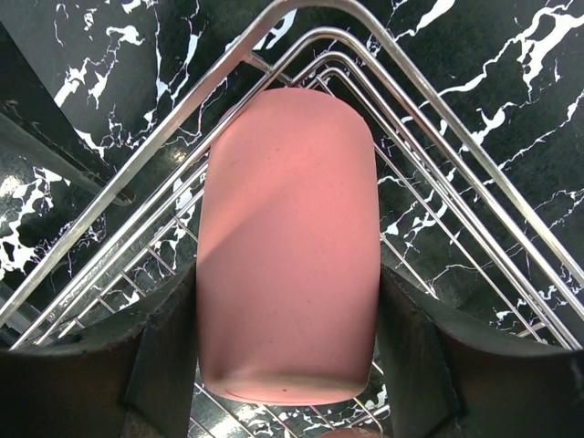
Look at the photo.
> Distance of the pink cup seen at [287, 247] from the lens? Tell me briefly.
That's 4.1 in.
> Compute the depth of the surface at [475, 128] in camera coordinates. Tell me briefly.
The camera is 8.1 in from the surface at [475, 128].
> At what distance from the camera does the surface at [398, 358] appear? Tell me briefly.
Maybe 4.2 in.
> Is the surface at [556, 41] less than 5 in away from where the picture was taken? Yes or no?
No.
> Which one is less deep in the scene, the surface at [392, 298] or the surface at [516, 288]? Tell me briefly.
The surface at [392, 298].
> How far would I have to move to get from the pink cup seen at [287, 247] to the surface at [556, 41] in a straight line? Tell me briefly.
That's roughly 7.5 in.
> Give me the range from the camera to the surface at [265, 246]. Tell me briefly.
About 4.1 in from the camera.
